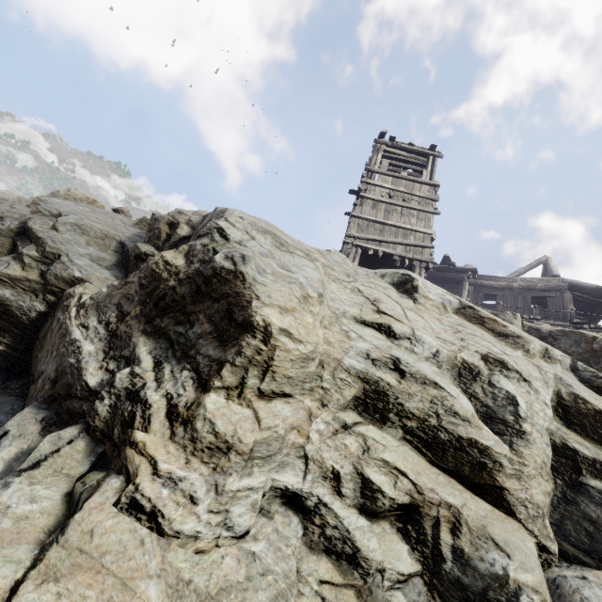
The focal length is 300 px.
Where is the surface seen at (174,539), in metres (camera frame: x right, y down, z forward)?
(-0.84, 1.58, 1.99)

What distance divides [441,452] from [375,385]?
38.2 inches

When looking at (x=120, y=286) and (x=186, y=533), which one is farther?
(x=120, y=286)

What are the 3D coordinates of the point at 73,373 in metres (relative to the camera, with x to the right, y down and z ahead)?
(-2.46, 0.79, 3.26)

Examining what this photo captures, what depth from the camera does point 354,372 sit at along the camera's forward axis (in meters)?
3.24

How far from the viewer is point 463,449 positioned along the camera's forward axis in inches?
121

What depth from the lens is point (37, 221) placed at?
5.78 metres

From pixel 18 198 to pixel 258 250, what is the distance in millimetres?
8062

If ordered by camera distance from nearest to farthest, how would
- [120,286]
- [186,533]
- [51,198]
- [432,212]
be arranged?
[186,533]
[120,286]
[51,198]
[432,212]

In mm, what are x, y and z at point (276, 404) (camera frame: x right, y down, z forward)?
(-228, 950, 2752)

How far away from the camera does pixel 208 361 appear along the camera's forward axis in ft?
8.59

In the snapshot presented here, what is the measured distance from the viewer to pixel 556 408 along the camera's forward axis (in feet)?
13.2

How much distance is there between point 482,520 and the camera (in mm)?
2832

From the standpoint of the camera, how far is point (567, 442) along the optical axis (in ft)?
12.7

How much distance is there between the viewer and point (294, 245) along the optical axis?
415 cm

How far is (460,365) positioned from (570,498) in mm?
2146

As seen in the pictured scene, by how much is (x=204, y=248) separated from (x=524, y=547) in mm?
4271

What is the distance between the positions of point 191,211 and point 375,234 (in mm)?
8952

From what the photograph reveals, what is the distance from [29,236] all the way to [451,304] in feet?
25.5

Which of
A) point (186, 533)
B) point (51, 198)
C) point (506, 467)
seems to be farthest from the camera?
point (51, 198)

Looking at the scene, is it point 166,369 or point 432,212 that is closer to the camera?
point 166,369

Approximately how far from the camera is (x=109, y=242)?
5.99 metres

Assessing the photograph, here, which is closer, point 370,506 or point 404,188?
point 370,506
